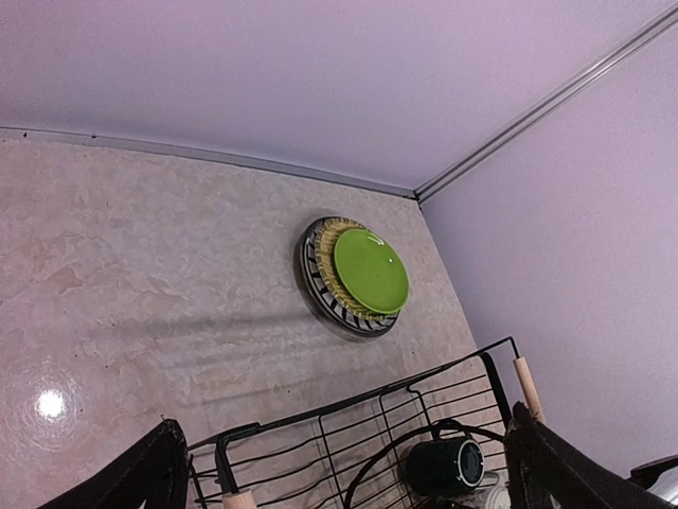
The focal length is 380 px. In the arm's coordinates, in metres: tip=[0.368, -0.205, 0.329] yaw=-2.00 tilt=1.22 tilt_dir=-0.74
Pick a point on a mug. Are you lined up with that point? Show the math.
Mug: at (446, 469)
Where the gripper would land, going straight down: (135, 462)
Gap right in the image ≈ 0.366 m
Gap up in the image ≈ 0.015 m
Image right, in the arm's axes = (cos(yaw), sin(yaw)) = (cos(-2.00), sin(-2.00)) = (-0.416, -0.909)
Image up, in the arm's axes = (-sin(yaw), cos(yaw)) = (0.909, -0.416)
Move = gap right × image right + gap up × image up = 0.366 × (-0.416, -0.909) + 0.015 × (0.909, -0.416) = (-0.139, -0.339) m
New position = tip + move = (0.368, -0.205) + (-0.139, -0.339) = (0.229, -0.544) m
Length of the move = √((-0.139)² + (-0.339)²) = 0.366 m
Lined up (within 0.02 m)? 0.366 ≥ 0.02, so no
